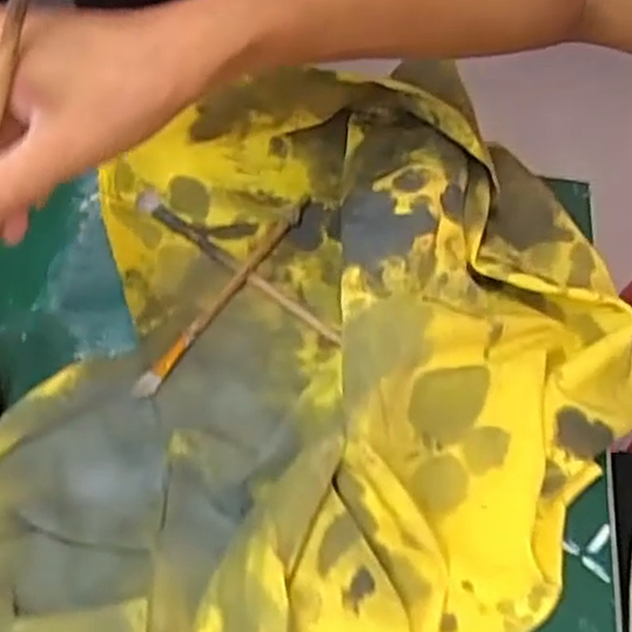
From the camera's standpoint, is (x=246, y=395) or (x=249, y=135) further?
(x=249, y=135)

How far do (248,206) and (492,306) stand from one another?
174mm

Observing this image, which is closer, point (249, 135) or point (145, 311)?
point (145, 311)

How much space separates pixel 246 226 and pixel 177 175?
0.07 metres

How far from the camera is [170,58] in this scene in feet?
0.96

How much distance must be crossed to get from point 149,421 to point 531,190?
0.935ft

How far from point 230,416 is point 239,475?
2.02 inches

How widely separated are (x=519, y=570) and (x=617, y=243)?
64.0 cm

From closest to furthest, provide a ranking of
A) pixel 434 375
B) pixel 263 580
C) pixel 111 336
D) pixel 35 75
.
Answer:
pixel 35 75
pixel 263 580
pixel 434 375
pixel 111 336

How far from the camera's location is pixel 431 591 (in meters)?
0.38

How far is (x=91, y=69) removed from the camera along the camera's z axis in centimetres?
28.1

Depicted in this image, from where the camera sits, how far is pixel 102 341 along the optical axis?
480mm

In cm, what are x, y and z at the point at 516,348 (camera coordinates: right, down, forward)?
(11.0, 1.7, 45.1)

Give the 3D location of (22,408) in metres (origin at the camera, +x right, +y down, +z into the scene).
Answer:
(-0.158, 0.049, 0.433)

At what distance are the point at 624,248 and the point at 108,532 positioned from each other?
734 millimetres

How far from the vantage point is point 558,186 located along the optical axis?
552 millimetres

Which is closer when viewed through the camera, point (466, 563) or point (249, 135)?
point (466, 563)

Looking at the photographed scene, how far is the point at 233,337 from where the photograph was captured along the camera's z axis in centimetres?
48.2

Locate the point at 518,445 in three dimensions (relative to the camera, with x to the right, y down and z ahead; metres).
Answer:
(0.102, 0.065, 0.418)

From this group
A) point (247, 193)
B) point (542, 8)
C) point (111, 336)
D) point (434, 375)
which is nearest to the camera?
point (542, 8)

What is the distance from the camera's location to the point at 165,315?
484 mm

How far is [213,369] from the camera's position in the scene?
468 mm

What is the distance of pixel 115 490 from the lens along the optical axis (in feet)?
1.40
